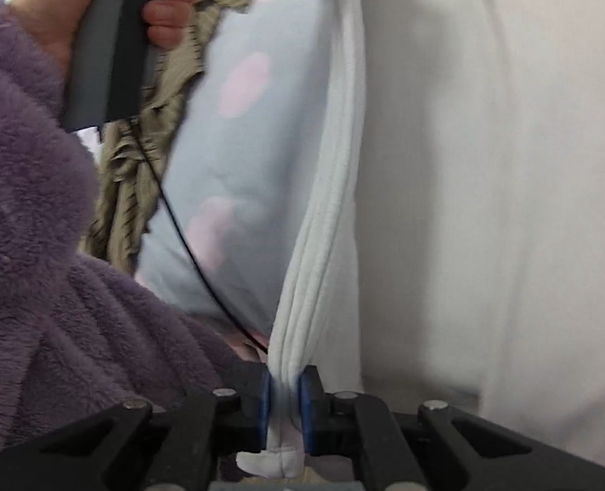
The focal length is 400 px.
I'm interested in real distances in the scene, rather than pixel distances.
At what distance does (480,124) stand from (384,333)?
12.6cm

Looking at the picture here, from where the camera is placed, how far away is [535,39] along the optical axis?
18.7 cm

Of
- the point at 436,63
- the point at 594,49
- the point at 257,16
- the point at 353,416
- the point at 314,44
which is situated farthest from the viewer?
the point at 257,16

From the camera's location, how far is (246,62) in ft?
1.268

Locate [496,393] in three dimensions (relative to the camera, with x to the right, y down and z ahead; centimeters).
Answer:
(9.3, 6.8, 17.2)

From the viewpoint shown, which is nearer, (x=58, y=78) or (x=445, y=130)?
(x=58, y=78)

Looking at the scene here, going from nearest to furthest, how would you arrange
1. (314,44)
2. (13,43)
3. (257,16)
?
1. (13,43)
2. (314,44)
3. (257,16)

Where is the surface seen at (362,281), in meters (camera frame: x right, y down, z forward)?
(0.034, 0.021, 0.234)

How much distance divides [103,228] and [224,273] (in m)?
0.248

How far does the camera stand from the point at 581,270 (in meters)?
0.152

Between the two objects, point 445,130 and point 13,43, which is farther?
point 445,130

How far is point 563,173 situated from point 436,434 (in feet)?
0.500

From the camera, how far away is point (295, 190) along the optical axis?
0.285 metres

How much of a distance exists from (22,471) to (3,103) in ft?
0.509

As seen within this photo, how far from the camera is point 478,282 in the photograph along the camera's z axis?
0.187 meters

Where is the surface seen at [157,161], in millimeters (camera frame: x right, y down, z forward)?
(-164, -98, 443)

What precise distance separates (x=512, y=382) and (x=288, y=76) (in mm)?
283

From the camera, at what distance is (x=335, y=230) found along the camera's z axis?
4.94 inches

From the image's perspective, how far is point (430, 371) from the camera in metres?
0.198

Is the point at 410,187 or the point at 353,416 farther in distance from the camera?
the point at 410,187

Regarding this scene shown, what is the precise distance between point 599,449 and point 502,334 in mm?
75

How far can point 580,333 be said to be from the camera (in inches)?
5.84

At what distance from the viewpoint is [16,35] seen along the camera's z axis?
136 mm
